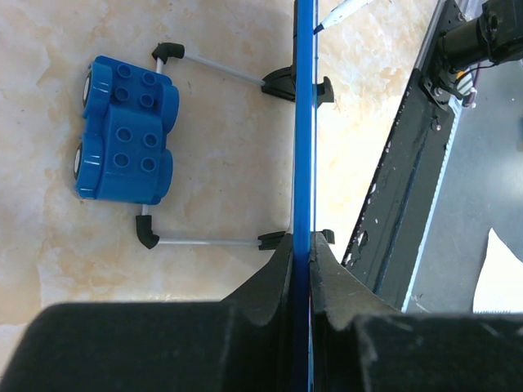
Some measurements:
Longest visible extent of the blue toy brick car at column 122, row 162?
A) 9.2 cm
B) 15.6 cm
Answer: A
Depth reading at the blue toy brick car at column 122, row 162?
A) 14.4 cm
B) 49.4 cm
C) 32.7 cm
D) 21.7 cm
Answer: D
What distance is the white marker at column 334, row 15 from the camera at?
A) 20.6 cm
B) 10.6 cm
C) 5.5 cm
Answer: A
